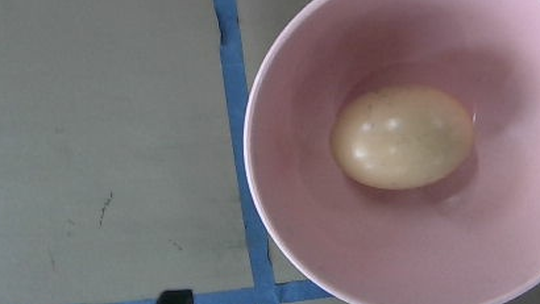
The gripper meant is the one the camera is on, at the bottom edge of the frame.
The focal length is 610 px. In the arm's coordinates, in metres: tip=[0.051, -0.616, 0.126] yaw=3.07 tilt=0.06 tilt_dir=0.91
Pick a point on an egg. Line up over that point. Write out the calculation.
Egg: at (399, 137)
Going straight down, the gripper lands at: (366, 189)
Offset right in the image ≈ 0.013 m
Offset up in the image ≈ 0.023 m
Image right, in the arm's axes = (cos(yaw), sin(yaw)) = (cos(3.07), sin(3.07)) = (-0.997, 0.072)
Image up, in the arm's axes = (-sin(yaw), cos(yaw)) = (-0.072, -0.997)
Move = offset right × image right + offset up × image up = 0.013 × (-0.997, 0.072) + 0.023 × (-0.072, -0.997) = (-0.015, -0.022) m
Goal = tip + move = (0.051, -0.616) + (-0.015, -0.022) = (0.036, -0.638) m
Length of the move = √((-0.015)² + (-0.022)²) = 0.027 m
Already lined up (within 0.02 m)? 0.027 ≥ 0.02, so no
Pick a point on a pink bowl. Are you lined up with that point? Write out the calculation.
Pink bowl: at (447, 249)
Going straight down, the gripper lands at: (366, 189)
Offset right in the image ≈ 0.034 m
Offset up in the image ≈ -0.028 m
Image right, in the arm's axes = (cos(yaw), sin(yaw)) = (cos(3.07), sin(3.07)) = (-0.997, 0.072)
Image up, in the arm's axes = (-sin(yaw), cos(yaw)) = (-0.072, -0.997)
Move = offset right × image right + offset up × image up = 0.034 × (-0.997, 0.072) + (-0.028) × (-0.072, -0.997) = (-0.032, 0.030) m
Goal = tip + move = (0.051, -0.616) + (-0.032, 0.030) = (0.019, -0.586) m
Length of the move = √((-0.032)² + 0.030²) = 0.044 m
Lined up (within 0.02 m)? 0.044 ≥ 0.02, so no
